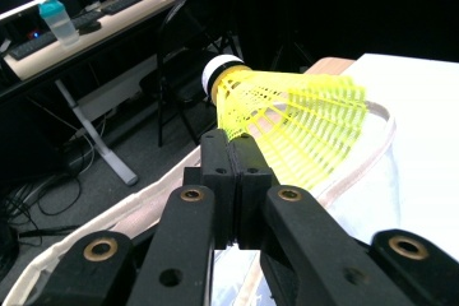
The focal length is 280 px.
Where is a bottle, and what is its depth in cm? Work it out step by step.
Pixel: (54, 13)
Endpoints: (50, 28), (67, 16)
Span in pixels = sqrt((67 - 50)^2 + (28 - 16)^2) = 21 px
Actual span: about 8.1 cm
Distance = focal length * actual span / span in pixels = 280 * 8.1 / 21 = 108.0 cm
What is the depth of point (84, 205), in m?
1.498
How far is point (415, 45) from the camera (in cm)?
103.6
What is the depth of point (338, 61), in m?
0.668
